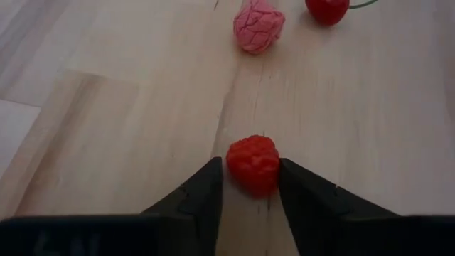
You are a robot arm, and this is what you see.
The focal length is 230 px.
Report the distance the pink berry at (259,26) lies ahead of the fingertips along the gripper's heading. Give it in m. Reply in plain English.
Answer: To be level with the pink berry at (259,26), the gripper must still advance 0.039 m.
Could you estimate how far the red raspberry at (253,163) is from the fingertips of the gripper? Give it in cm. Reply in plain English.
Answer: Straight-line range from the fingertips to the red raspberry at (253,163): 1.0 cm.
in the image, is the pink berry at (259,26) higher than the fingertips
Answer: Yes.
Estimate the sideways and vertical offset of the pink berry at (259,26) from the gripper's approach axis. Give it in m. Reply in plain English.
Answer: The alignment correction needed for the pink berry at (259,26) in the tool frame is 0.006 m right and 0.066 m up.
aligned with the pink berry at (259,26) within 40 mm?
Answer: no
